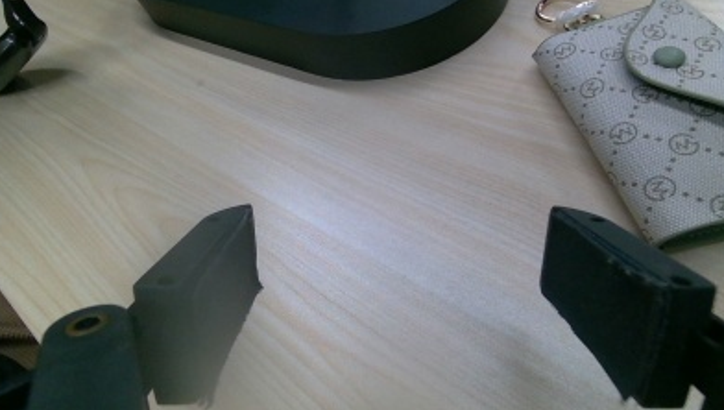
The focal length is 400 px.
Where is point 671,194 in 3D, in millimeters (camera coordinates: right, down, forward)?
(101, -3, 130)

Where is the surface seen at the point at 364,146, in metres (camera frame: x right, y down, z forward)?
(0.001, -0.028, 0.192)

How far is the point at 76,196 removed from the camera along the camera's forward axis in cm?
21.9

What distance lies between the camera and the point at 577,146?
167 mm

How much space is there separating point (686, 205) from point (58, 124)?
0.33 m

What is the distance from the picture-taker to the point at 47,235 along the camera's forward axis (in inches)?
8.19

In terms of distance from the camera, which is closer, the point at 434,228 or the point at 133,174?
the point at 434,228

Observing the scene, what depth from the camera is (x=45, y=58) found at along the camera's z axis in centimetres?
31.1

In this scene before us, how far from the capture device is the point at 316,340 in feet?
0.49

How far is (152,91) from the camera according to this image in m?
0.26

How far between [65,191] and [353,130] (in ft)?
0.55

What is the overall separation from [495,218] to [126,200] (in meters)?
0.18

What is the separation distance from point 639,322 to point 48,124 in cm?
32.6

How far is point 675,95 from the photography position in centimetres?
14.3

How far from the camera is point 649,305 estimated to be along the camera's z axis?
2.55 inches

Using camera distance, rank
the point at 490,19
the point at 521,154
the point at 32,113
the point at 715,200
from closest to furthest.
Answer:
the point at 715,200, the point at 521,154, the point at 490,19, the point at 32,113

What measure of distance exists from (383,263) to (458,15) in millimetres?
127

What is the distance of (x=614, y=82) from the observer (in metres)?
0.15

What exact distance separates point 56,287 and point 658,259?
0.23 meters

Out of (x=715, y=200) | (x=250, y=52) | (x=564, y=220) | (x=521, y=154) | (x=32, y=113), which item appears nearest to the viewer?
(x=564, y=220)

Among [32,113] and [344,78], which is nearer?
[344,78]

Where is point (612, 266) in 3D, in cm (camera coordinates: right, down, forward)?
(4.6, 1.1, 7.3)

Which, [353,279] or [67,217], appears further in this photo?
[67,217]
